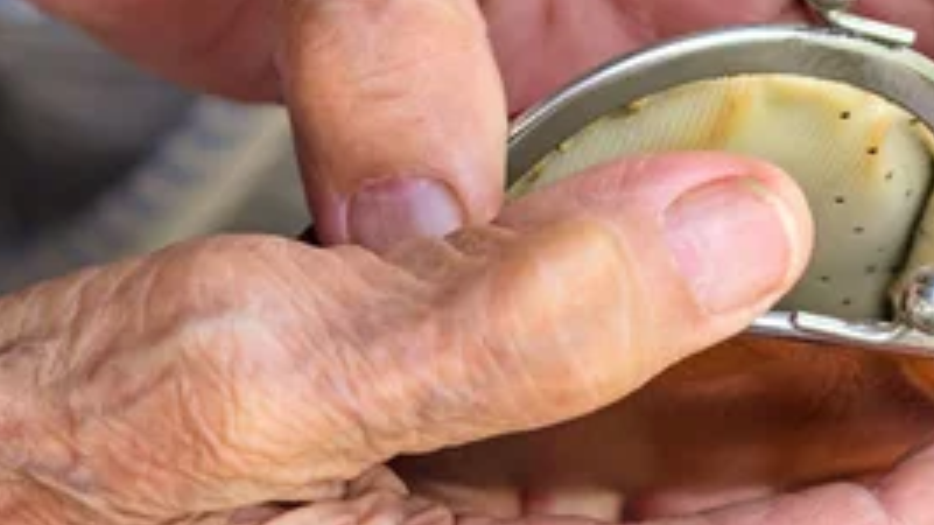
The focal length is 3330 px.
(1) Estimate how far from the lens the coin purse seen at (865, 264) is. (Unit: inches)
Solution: It's roughly 14.3 inches from the lens.
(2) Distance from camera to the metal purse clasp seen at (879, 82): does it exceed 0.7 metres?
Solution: no
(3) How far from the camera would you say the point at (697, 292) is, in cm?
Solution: 31.1 centimetres from the camera.
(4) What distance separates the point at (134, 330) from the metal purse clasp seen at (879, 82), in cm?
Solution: They're about 8.7 centimetres apart.
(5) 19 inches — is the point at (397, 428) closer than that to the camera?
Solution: yes
